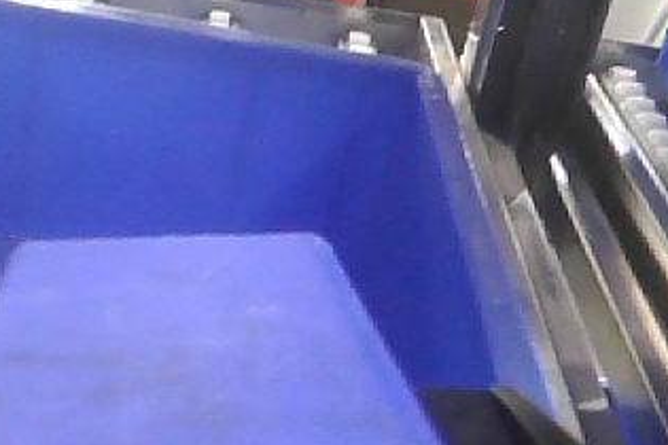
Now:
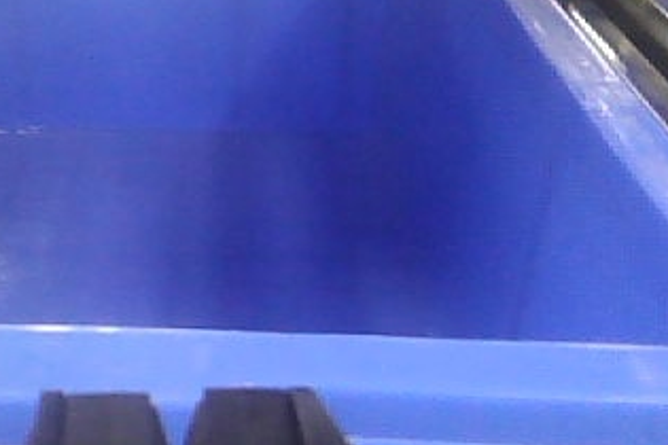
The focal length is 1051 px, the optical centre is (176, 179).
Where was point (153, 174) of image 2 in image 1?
hidden
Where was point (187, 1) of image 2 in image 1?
[191, 152]
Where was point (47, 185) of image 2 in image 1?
hidden
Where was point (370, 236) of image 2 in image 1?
hidden
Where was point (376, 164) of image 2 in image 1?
hidden
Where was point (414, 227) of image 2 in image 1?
hidden
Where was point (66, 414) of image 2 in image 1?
on the gripper
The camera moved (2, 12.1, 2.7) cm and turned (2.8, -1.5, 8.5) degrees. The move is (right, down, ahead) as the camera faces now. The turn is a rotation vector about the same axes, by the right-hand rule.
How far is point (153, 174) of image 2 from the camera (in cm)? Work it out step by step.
Same point in image 1: hidden, so can't triangulate
Depth by eye: about 62.0 cm
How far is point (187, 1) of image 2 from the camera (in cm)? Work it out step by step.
Same point in image 1: (191, 152)
Lens distortion: small
Corrected for the turn = (191, 152) rotated by (-2.8, 1.5, -8.5) degrees = (218, 199)
Shift in y = 199 - 1 = 198 px
Pixels from centre = 199 - 179 = 20 px
Depth = (focal length * move down - pixels from centre * move ahead) / shift = (1051 * 12.1 - 20 * 2.7) / 198 = (12717.1 - 54) / 198 = 12663.1 / 198 = 64.0 cm
